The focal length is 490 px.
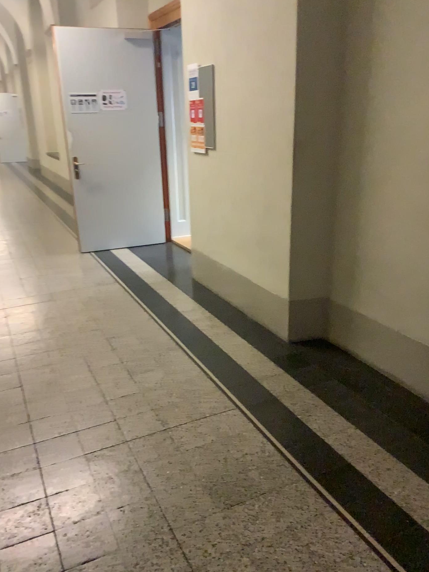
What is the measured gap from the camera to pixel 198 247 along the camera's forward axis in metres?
4.51

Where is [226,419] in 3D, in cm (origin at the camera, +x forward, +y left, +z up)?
(254, -6, -69)

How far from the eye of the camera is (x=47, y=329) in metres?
3.66

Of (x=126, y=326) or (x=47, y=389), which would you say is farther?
(x=126, y=326)

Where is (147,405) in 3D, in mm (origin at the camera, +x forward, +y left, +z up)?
(2676, 363, -647)

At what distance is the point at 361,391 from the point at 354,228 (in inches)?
37.6

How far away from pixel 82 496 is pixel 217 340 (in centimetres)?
157

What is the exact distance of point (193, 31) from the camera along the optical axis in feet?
12.9

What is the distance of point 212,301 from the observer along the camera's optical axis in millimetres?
4146

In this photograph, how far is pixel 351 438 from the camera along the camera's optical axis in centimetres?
235

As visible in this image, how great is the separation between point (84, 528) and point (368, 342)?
1.91 m

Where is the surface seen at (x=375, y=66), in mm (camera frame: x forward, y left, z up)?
(2611, -850, 1162)

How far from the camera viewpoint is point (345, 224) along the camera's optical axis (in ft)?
9.97

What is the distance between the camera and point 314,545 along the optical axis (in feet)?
5.86

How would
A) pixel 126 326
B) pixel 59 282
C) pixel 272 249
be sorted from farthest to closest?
1. pixel 59 282
2. pixel 126 326
3. pixel 272 249

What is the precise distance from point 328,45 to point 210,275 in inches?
84.1

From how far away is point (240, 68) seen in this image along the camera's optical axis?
132 inches

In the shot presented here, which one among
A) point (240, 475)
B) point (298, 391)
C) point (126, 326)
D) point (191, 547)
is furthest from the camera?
point (126, 326)

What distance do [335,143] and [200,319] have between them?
1599mm

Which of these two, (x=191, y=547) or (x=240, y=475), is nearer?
(x=191, y=547)

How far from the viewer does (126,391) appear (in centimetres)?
281

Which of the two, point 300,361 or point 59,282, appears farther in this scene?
point 59,282

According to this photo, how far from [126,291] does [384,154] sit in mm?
2569
